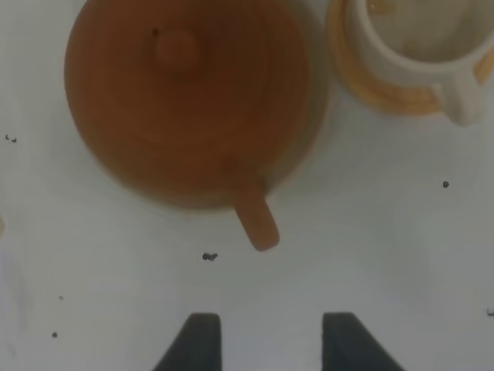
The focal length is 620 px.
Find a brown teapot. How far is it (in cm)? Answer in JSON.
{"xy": [187, 80], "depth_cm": 19.6}
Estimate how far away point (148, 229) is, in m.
0.267
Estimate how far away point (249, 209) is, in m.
0.208
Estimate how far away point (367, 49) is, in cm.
23.2
